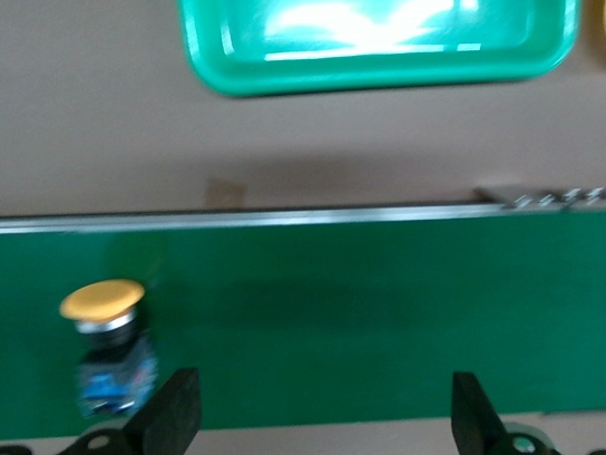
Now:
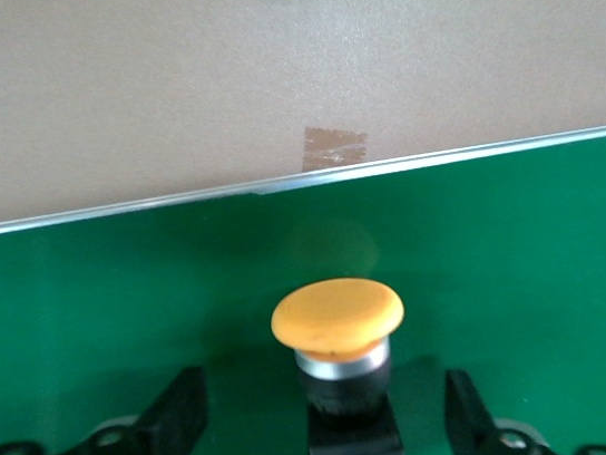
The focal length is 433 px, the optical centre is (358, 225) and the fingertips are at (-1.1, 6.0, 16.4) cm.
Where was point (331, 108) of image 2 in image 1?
[223, 169]
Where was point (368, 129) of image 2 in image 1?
[248, 183]
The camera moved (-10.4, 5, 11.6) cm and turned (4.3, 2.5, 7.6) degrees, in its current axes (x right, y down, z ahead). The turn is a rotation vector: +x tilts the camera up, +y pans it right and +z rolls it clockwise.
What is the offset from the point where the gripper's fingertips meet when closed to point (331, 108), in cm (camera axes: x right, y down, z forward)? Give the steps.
Match in image 1: (223, 169)
Lens distortion: small
Corrected for the turn = (223, 169) rotated by (-4.3, -2.5, -7.6) degrees = (199, 221)
Parallax in x = 199 − 331 = -132 px
Pixels from centre = 199 − 358 = -159 px
Depth = (focal length × move right − pixels from centre × move ahead) ÷ parallax = (433 × (-10.4) − (-159) × 11.6) ÷ (-132) = (-4503.2 − (-1844.4)) ÷ (-132) = -2658.8 ÷ (-132) = 20.1 cm
Right of the camera = (x − centre x) × depth ÷ focal length = (331 − 358) × 20.1 ÷ 433 = -1.3 cm
Down from the camera = (y − centre y) × depth ÷ focal length = (108 − 225) × 20.1 ÷ 433 = -5.4 cm
Offset = (right, down, depth) − fingertips = (-1.3, -5.4, 20.1) − (-1.1, 6.0, 16.4) = (-0.2, -11.4, 3.7) cm
Between the fingers? no
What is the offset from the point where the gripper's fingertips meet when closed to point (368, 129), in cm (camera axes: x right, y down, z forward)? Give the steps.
Match in image 1: (248, 183)
Lens distortion: small
Corrected for the turn = (248, 183) rotated by (-4.3, -2.5, -7.6) degrees = (226, 232)
Parallax in x = 226 − 368 = -142 px
Pixels from centre = 226 − 358 = -132 px
Depth = (focal length × move right − pixels from centre × move ahead) ÷ parallax = (433 × (-10.4) − (-132) × 11.6) ÷ (-142) = (-4503.2 − (-1531.2)) ÷ (-142) = -2972 ÷ (-142) = 20.9 cm
Right of the camera = (x − centre x) × depth ÷ focal length = (368 − 358) × 20.9 ÷ 433 = 0.5 cm
Down from the camera = (y − centre y) × depth ÷ focal length = (129 − 225) × 20.9 ÷ 433 = -4.6 cm
Offset = (right, down, depth) − fingertips = (0.5, -4.6, 20.9) − (-1.1, 6.0, 16.4) = (1.6, -10.6, 4.5) cm
Between the fingers? no
